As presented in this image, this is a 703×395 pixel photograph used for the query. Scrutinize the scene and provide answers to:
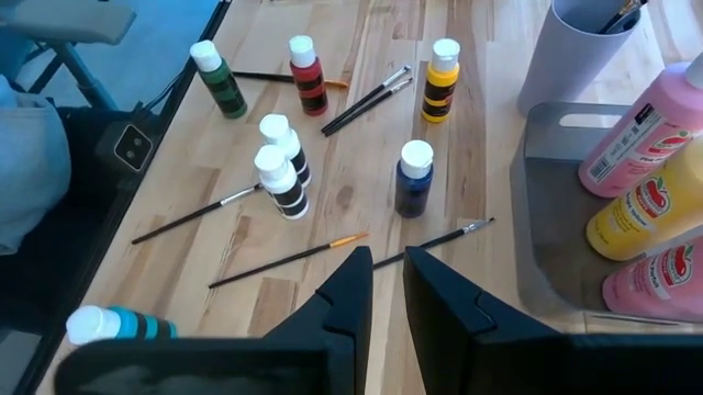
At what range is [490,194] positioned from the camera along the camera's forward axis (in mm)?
382

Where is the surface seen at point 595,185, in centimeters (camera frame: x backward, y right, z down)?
(-35.9, 24.1, -1.1)

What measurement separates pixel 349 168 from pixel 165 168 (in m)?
0.224

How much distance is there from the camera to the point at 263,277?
0.358m

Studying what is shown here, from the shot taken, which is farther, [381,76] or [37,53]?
[37,53]

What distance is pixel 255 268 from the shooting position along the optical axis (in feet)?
1.189

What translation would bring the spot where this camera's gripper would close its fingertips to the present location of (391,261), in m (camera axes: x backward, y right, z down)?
(-0.246, 0.022, 0.046)

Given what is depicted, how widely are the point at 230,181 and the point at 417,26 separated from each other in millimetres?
342

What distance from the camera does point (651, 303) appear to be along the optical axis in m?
0.263

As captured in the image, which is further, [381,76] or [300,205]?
[381,76]

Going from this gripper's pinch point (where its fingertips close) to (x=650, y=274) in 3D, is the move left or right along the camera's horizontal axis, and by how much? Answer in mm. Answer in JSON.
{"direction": "right", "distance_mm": 205}

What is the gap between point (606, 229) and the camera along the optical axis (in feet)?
1.034

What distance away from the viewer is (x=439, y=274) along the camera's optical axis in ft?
0.268

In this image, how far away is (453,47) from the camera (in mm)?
352

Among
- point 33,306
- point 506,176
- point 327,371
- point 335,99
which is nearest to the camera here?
point 327,371

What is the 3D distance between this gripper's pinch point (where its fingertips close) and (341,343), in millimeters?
60

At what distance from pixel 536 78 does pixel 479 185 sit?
13.0cm

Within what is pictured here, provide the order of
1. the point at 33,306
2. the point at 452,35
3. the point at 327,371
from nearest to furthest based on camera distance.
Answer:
1. the point at 327,371
2. the point at 452,35
3. the point at 33,306

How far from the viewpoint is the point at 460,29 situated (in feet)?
1.649

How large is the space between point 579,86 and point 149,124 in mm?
486

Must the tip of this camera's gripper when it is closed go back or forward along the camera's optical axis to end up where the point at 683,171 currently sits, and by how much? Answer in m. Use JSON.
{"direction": "forward", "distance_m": 0.124}

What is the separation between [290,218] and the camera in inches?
15.09

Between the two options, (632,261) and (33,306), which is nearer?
(632,261)

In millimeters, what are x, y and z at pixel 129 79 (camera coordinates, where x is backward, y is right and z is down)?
(-1627, -1060, -544)

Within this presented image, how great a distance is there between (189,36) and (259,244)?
1770 millimetres

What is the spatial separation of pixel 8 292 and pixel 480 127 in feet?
2.540

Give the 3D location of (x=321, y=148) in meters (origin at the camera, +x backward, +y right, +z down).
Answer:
(-0.425, -0.044, -0.058)
